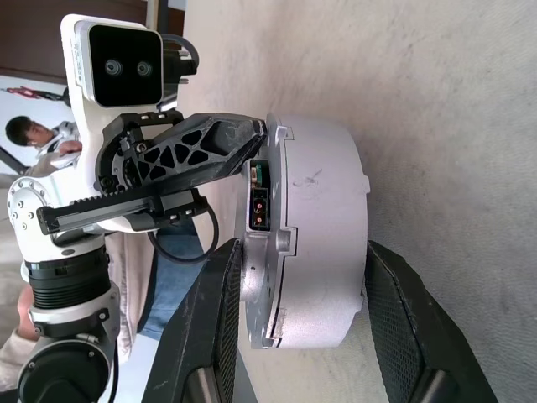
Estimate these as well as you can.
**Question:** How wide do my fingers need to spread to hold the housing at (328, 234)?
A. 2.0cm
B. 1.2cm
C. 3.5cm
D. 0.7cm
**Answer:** C

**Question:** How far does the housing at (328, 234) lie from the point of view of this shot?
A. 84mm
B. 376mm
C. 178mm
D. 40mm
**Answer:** A

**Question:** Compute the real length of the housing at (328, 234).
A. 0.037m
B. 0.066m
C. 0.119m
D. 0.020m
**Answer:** B

